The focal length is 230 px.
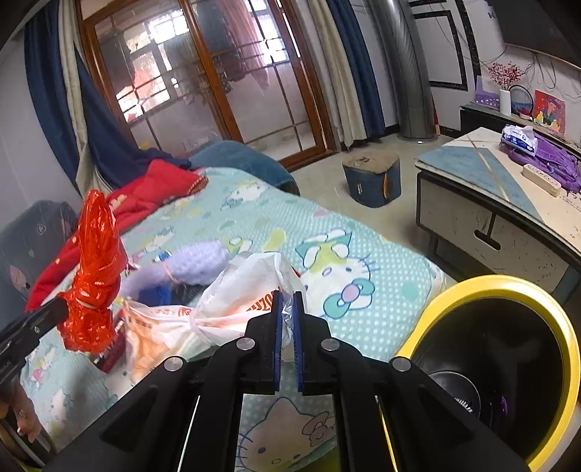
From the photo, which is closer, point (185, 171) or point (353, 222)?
point (353, 222)

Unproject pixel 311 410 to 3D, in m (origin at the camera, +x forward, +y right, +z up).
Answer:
(0.132, 0.015, -0.126)

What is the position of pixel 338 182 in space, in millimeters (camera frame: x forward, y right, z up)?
(1590, 338, 383)

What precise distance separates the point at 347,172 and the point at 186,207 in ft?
3.246

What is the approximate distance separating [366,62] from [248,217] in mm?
1980

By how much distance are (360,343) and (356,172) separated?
3.730ft

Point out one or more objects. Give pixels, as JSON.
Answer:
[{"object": "yellow bin", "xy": [552, 317]}]

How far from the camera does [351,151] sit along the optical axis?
6.448 feet

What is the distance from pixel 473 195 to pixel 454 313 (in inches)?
18.61

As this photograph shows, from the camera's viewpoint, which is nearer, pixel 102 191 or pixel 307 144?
pixel 102 191

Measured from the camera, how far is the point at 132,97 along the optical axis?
1.216 metres

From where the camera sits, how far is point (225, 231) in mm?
348

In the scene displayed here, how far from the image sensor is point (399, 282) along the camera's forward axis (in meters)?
0.193

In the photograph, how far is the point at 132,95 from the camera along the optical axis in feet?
3.973

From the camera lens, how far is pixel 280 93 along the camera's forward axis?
173.4cm

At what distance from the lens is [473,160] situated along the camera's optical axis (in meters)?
0.570

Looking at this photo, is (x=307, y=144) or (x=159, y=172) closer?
(x=159, y=172)

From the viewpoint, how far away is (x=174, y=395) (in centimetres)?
5.0
